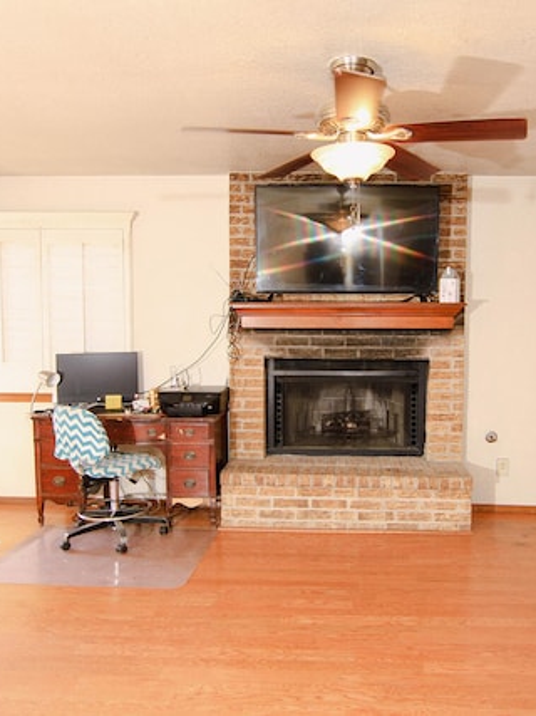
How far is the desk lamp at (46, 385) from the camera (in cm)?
389.1
